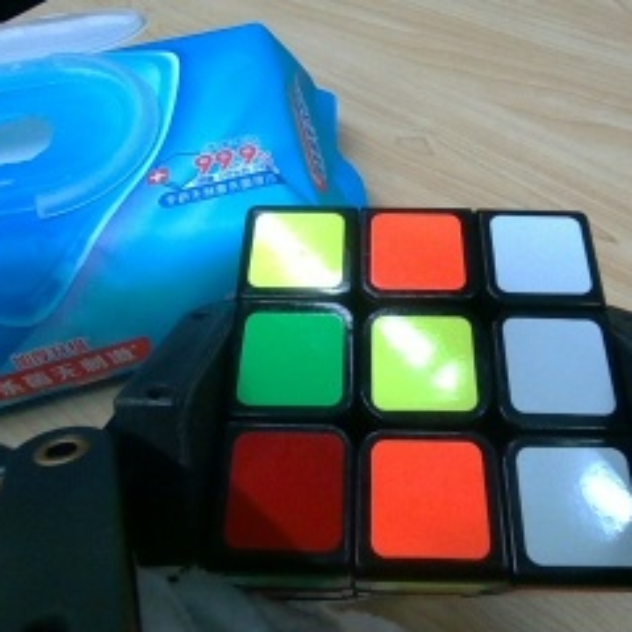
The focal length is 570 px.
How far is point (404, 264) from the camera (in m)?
0.082
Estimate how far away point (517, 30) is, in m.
0.326
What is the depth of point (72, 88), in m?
0.207
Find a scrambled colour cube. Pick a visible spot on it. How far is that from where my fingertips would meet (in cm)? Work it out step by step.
Where the fingertips would meet: at (397, 349), depth ≈ 11.2 cm
Scrambled colour cube: at (422, 383), depth ≈ 7.2 cm
Ahead = object depth - fingertip depth = 7.2 - 11.2 = -4.0 cm
Right of the fingertips ≈ 0.0 cm
Down from the fingertips ≈ 0.2 cm
Straight-line distance = √(ahead² + right² + down²) = √((-4.0)² + 0.0² + 0.2²) = 4.0 cm
